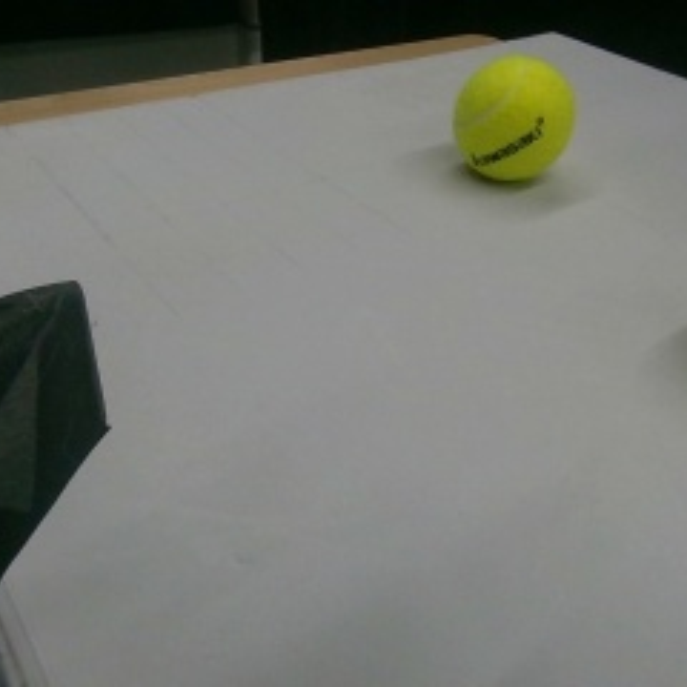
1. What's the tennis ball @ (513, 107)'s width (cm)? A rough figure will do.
about 6 cm
